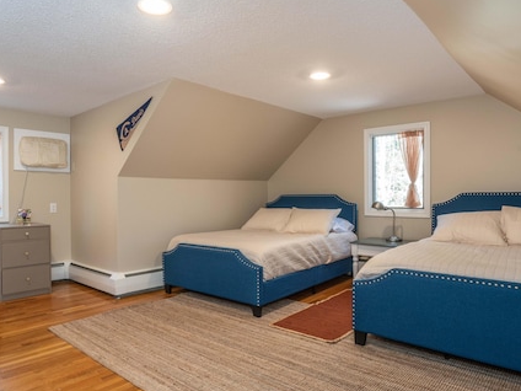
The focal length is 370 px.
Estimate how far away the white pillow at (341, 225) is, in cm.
463.7
